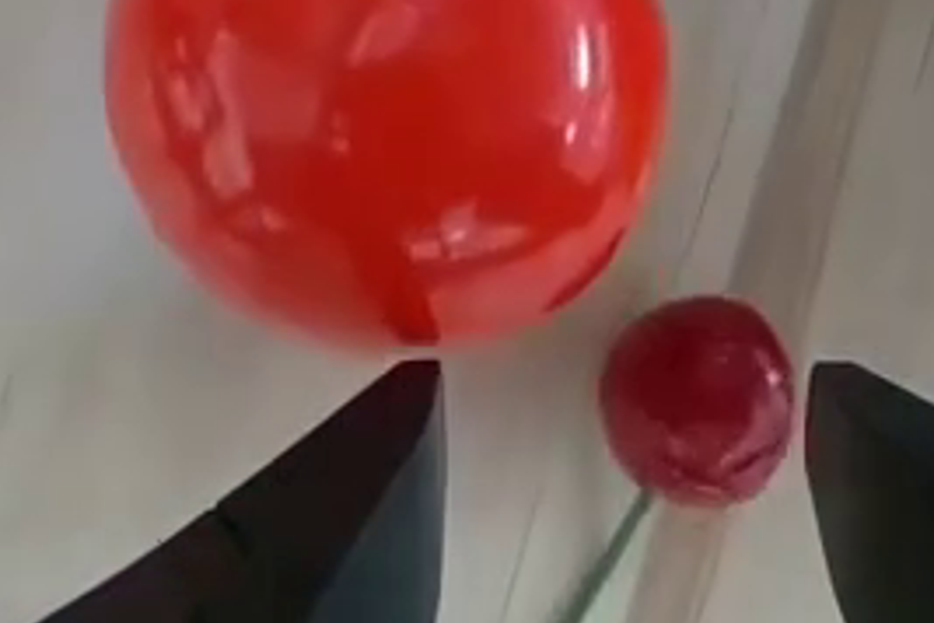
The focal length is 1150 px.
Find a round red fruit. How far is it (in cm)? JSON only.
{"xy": [383, 64], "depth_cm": 9.5}
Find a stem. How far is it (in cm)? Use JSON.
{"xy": [575, 617], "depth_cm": 14.3}
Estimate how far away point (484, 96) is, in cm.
9.7
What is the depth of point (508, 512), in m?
0.141
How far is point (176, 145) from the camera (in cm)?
9.7
